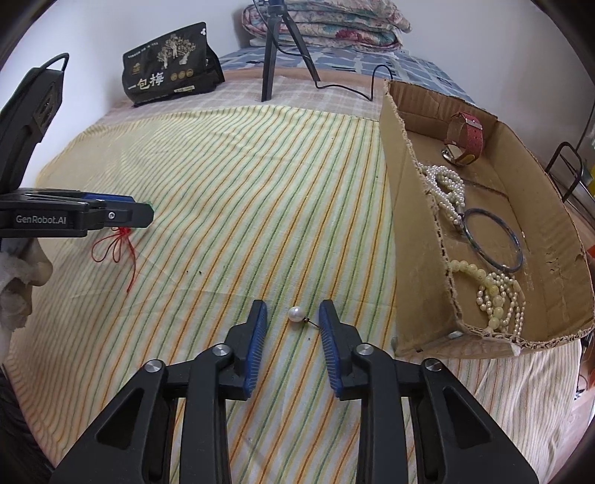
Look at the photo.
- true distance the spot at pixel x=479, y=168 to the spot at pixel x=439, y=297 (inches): 9
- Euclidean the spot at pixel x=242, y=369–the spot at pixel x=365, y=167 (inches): 7
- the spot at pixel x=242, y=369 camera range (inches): 3
